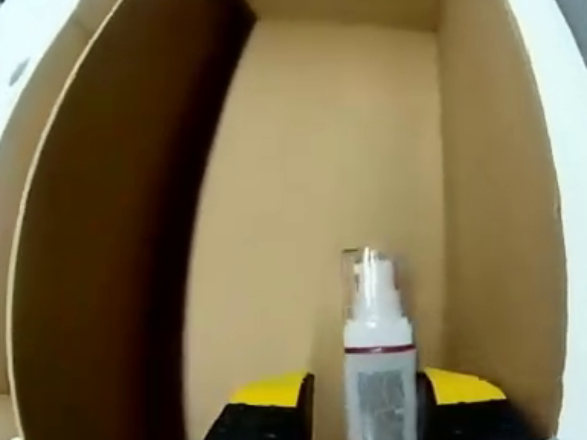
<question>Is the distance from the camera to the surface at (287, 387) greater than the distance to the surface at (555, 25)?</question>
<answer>no</answer>
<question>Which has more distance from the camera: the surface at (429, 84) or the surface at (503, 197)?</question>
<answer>the surface at (429, 84)</answer>
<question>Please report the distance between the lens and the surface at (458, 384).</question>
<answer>81 millimeters</answer>
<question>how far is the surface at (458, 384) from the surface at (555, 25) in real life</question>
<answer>320 millimeters</answer>
